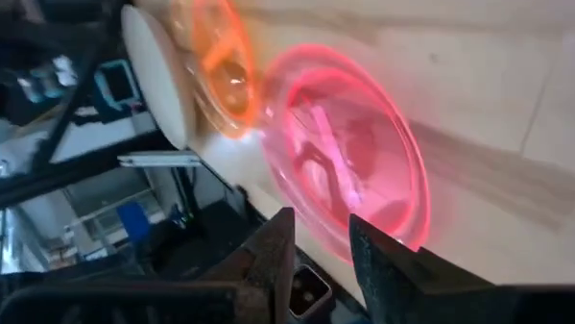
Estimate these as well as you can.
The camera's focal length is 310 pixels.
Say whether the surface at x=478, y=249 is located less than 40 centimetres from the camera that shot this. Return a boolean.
true
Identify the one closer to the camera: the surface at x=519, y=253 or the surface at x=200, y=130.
surface at x=519, y=253
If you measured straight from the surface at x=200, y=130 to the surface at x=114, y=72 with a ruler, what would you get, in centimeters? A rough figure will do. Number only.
226
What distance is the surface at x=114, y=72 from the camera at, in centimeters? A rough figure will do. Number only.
229
